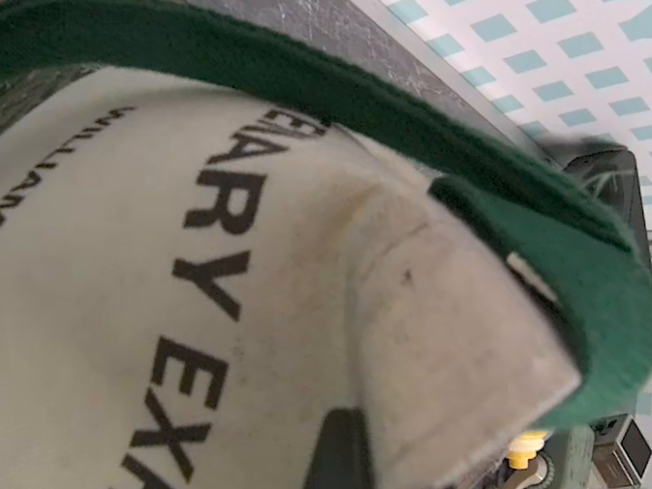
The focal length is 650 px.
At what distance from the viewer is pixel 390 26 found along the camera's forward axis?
621 millimetres

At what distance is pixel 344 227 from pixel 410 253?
0.039ft

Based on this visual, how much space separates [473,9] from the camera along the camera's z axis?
0.57m

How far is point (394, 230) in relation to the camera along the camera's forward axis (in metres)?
0.10

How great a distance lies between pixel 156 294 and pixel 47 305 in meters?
0.02

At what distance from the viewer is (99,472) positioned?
0.10 m

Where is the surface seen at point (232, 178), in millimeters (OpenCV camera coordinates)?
(-17, -11, 112)

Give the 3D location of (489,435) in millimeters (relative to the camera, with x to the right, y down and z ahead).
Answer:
(21, 23, 86)

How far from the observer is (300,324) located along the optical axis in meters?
0.10

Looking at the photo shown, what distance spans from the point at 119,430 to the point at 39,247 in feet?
0.12

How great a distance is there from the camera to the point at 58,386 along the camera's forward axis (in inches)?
4.23

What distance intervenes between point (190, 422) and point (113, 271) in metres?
0.03

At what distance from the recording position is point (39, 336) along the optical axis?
110 millimetres

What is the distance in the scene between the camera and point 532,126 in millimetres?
719

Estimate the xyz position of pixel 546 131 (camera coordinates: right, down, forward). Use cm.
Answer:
(22.8, -11.1, 72.2)

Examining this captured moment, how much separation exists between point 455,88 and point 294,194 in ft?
1.90

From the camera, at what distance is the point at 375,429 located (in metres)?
0.09
